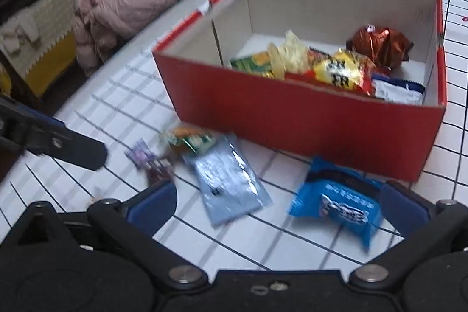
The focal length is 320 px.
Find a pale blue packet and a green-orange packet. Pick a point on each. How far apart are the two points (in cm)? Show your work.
Pale blue packet: pixel (225, 181), depth ≈ 29.8 cm
Green-orange packet: pixel (186, 139), depth ≈ 31.2 cm
Offset across the image ≈ 5.8 cm
Depth offset = 31.2 − 29.8 = 1.4 cm
Distance = √(offset across the image² + depth offset²) = √(5.8² + 1.4²) = 6.0 cm
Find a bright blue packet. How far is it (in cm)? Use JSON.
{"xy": [339, 202], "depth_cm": 25.4}
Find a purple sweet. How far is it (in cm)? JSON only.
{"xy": [140, 151], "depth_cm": 34.3}
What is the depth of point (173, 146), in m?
0.314
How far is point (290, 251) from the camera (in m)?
0.259
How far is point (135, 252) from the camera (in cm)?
6.1
